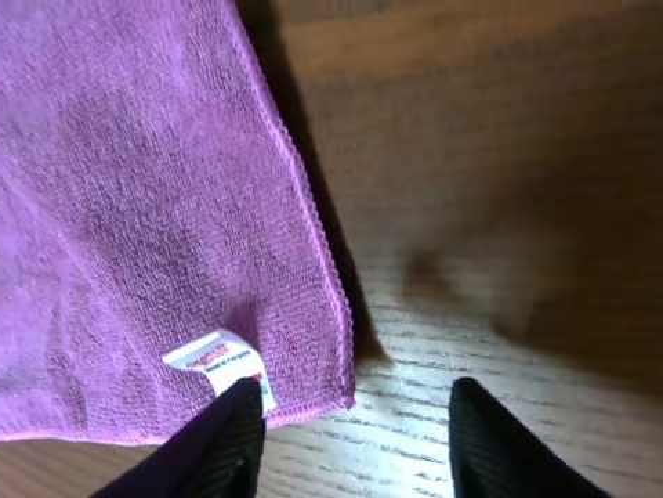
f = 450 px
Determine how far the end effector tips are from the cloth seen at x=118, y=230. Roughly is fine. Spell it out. ten centimetres
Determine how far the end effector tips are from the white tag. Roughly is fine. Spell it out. six centimetres
